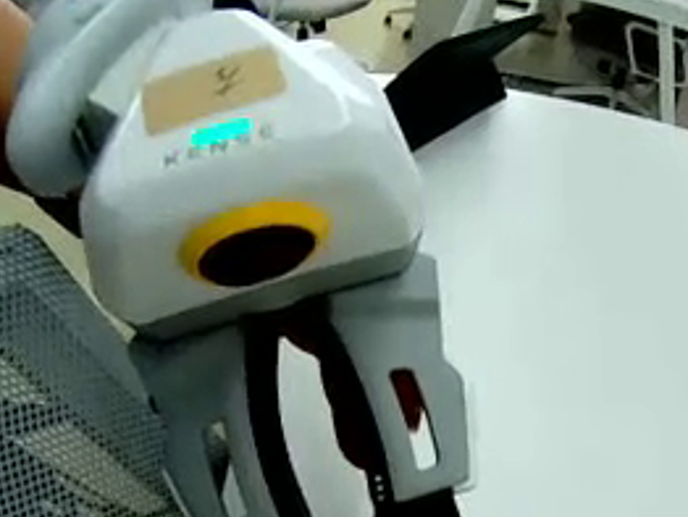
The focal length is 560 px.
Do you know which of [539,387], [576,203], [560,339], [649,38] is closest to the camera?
[539,387]

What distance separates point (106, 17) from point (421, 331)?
0.107m

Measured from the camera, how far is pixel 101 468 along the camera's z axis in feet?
0.721

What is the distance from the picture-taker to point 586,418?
285 millimetres

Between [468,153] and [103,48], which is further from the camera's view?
[468,153]

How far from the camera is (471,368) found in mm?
315

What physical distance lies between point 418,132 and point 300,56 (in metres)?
0.434

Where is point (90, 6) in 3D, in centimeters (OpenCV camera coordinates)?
(-5.3, -5.5, 9.9)

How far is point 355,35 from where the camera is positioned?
3.199 m

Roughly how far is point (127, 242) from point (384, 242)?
0.057 m

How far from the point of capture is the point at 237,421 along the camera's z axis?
13.5 centimetres

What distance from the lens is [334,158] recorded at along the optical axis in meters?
0.091

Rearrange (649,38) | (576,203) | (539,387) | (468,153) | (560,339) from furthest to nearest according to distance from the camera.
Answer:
(649,38)
(468,153)
(576,203)
(560,339)
(539,387)

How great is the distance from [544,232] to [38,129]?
394mm

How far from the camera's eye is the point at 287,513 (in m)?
0.132

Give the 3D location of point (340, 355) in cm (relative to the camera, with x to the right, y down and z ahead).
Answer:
(-0.1, 2.6, 14.6)

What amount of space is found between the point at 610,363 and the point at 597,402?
0.120ft

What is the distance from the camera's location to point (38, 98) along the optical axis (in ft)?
0.301

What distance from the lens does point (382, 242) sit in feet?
0.401

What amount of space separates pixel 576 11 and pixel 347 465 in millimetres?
2595

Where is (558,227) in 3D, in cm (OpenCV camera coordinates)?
(17.2, -3.0, 42.9)

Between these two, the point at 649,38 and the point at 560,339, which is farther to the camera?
the point at 649,38

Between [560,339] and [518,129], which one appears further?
[518,129]
